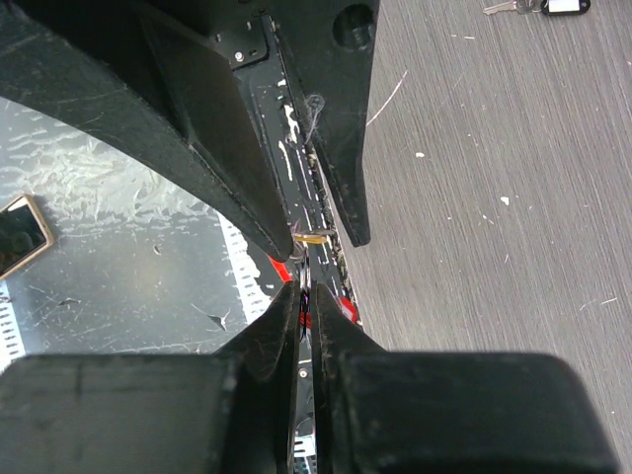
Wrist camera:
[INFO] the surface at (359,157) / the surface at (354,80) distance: 0.023m
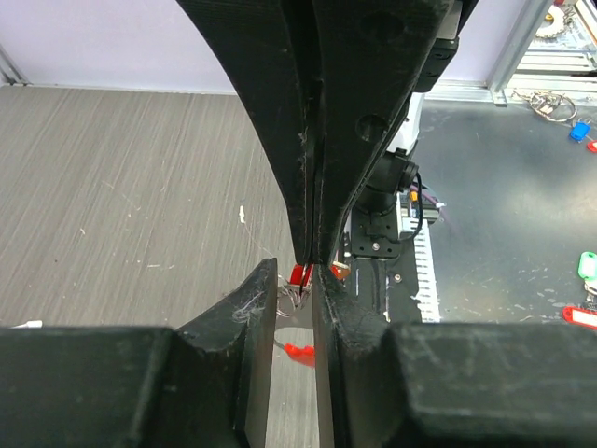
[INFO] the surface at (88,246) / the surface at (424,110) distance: 0.624m
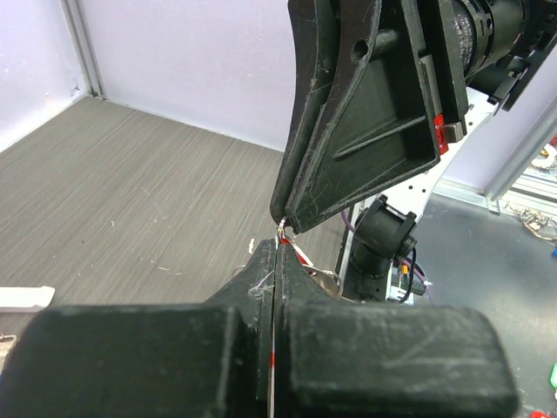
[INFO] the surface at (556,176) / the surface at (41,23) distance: 1.246m
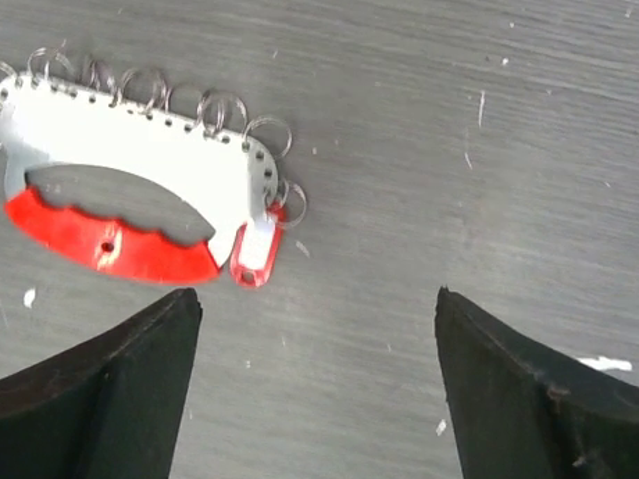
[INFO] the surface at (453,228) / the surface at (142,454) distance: 0.209m
